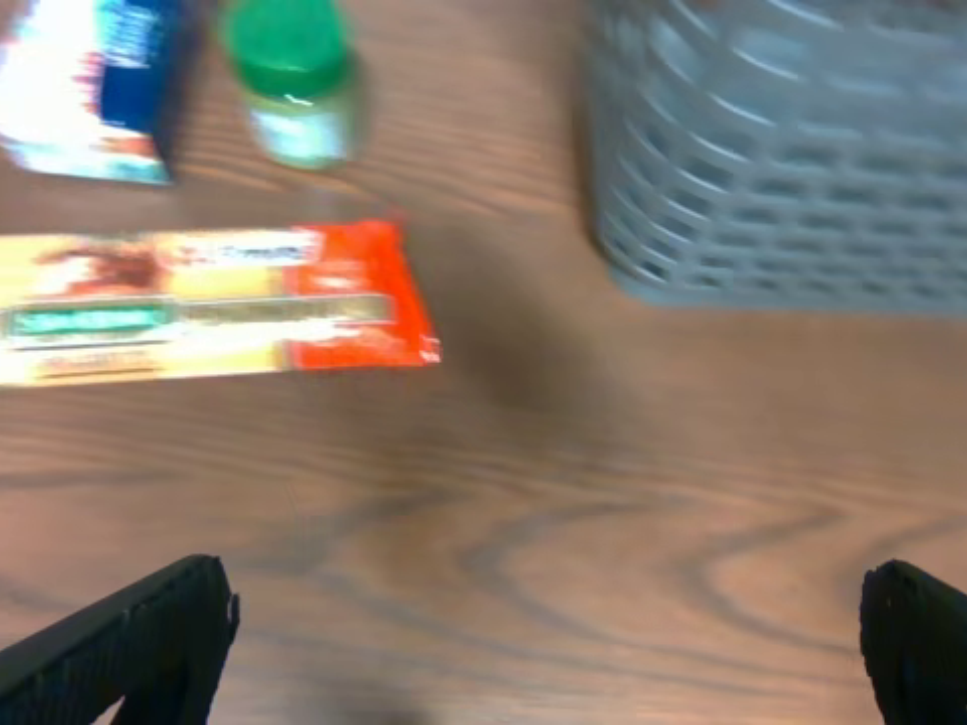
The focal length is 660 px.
Would the left-right distance between the red spaghetti pack and the green-lidded jar start shrinking if the red spaghetti pack rolled toward the left of the picture?
no
In photo terms, if a rope tied to the green-lidded jar is pulled rightwards, does the green-lidded jar move toward the centre or away from the centre?
toward the centre
Relative to the red spaghetti pack, does the gripper go away from or toward it when sliding slightly right in the camera's view?
away from
